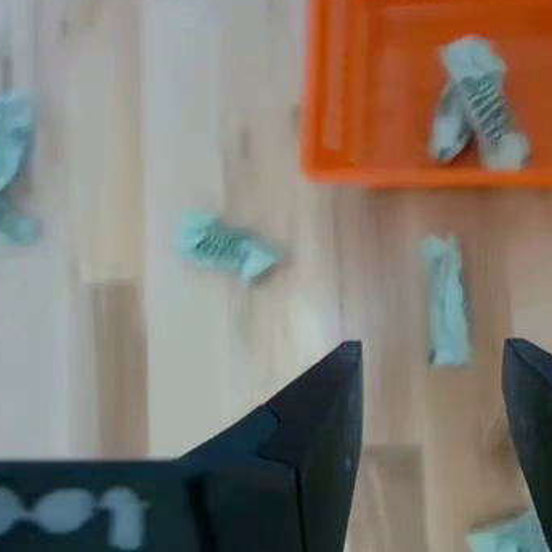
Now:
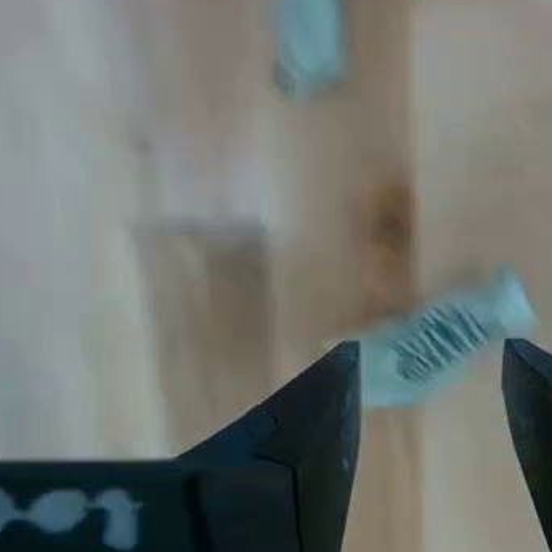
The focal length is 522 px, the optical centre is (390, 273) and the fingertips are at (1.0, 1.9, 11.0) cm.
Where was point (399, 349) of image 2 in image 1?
[516, 542]
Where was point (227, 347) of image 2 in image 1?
[394, 528]
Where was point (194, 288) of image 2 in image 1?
[374, 489]
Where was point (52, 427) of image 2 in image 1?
out of view
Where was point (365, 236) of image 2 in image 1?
[486, 463]
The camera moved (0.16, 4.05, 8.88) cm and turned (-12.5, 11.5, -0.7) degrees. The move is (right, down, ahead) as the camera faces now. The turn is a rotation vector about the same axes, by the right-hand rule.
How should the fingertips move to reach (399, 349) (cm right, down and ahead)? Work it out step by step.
In image 1: (516, 542)
Lens distortion: small
Without the rotation = (516, 542) rotated by (12.5, -11.5, 0.7) degrees = (401, 406)
Disparity in y = 406 - 349 = 57 px
Pixels from centre = 406 - 273 = 133 px
Depth = (focal length × move down - pixels from centre × move ahead) / disparity = (522 × 4.05 - 133 × 8.88) / 57 = (2114.1 - 1181.04) / 57 = 933.06 / 57 = 16.4 cm
Right of the camera = (x - centre x) × depth / focal length = (399 - 390) × 16.4 / 522 = 0.3 cm
Down from the camera = (y - centre y) × depth / focal length = (349 - 273) × 16.4 / 522 = 2.4 cm
Offset = (right, down, depth) - fingertips = (0.3, 2.4, 16.4) - (1.0, 1.9, 11.0) = (-0.7, 0.5, 5.4) cm
If I closed now, would that point be between the fingertips? no
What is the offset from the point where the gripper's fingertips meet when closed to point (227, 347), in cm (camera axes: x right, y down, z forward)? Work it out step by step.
In image 1: (394, 528)
Lens distortion: small
Without the rotation = (394, 528) rotated by (12.5, -11.5, 0.7) degrees = (289, 401)
Disparity in x = 289 - 227 = 62 px
Pixels from centre = 289 - 390 = -101 px
Depth = (focal length × move right - pixels from centre × move ahead) / disparity = (522 × 0.16 - (-101) × 8.88) / 62 = (83.52 - (-896.88)) / 62 = 980.4 / 62 = 15.8 cm
Right of the camera = (x - centre x) × depth / focal length = (227 - 390) × 15.8 / 522 = -4.9 cm
Down from the camera = (y - centre y) × depth / focal length = (347 - 273) × 15.8 / 522 = 2.2 cm
Offset = (right, down, depth) - fingertips = (-4.9, 2.2, 15.8) - (1.0, 1.9, 11.0) = (-5.9, 0.3, 4.8) cm
If I closed now, would that point be between the fingertips? no
